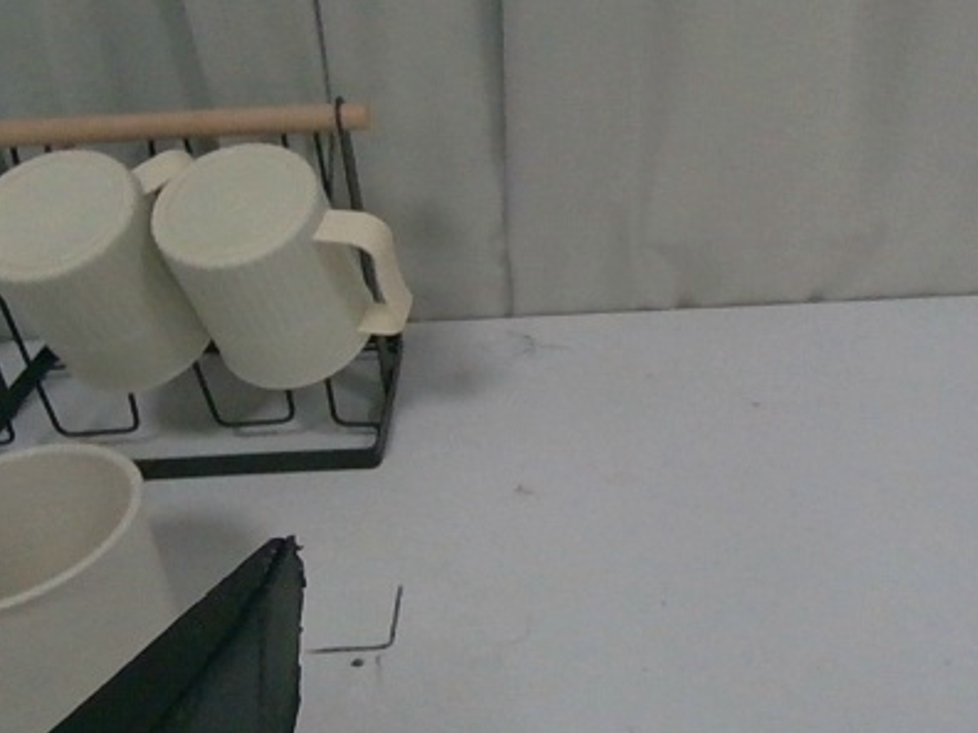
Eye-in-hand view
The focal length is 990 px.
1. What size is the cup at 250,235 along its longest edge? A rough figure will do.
About 117mm
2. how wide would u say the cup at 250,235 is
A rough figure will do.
About 82mm
